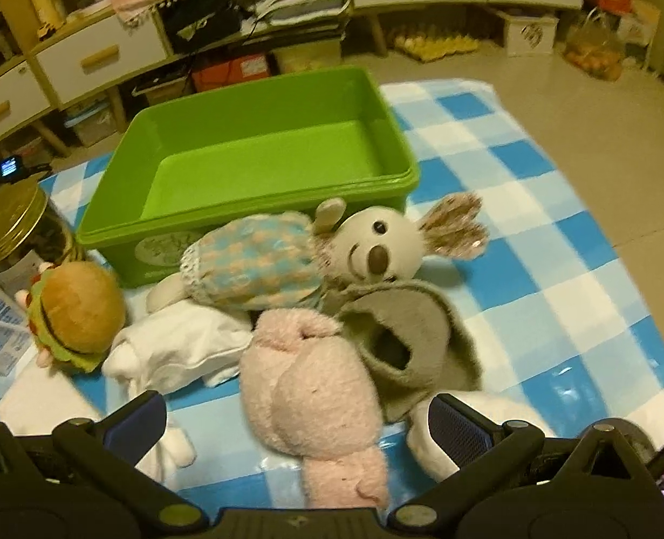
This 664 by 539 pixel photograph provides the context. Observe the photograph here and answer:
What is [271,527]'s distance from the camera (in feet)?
0.165

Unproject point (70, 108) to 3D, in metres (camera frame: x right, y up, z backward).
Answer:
(-0.786, 0.521, -0.981)

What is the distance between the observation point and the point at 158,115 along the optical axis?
0.382 meters

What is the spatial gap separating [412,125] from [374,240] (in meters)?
0.234

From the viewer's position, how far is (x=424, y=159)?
0.369 m

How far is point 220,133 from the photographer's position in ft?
1.345

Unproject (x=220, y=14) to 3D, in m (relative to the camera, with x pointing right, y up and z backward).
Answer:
(-0.280, 0.701, -0.903)

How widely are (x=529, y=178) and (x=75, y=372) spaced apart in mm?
428

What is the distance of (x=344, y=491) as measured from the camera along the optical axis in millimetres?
174

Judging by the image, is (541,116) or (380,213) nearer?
(380,213)

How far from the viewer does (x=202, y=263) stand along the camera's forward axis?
0.227 m

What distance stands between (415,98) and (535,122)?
69.7 centimetres

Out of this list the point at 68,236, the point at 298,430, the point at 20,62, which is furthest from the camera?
the point at 20,62

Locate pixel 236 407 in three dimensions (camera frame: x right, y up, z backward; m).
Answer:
(-0.059, -0.085, -0.235)

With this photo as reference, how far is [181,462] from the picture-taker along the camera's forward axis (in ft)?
0.686

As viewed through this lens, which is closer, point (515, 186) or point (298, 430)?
point (298, 430)

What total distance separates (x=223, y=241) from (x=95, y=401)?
0.157 m

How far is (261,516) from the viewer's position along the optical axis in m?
0.053

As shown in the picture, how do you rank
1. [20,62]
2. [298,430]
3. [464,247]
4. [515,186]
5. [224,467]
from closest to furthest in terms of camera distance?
1. [298,430]
2. [224,467]
3. [464,247]
4. [515,186]
5. [20,62]

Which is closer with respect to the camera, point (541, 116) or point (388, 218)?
point (388, 218)

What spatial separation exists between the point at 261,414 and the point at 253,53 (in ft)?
3.735

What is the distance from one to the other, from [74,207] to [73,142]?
3.170 ft

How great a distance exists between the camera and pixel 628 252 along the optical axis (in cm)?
66.4
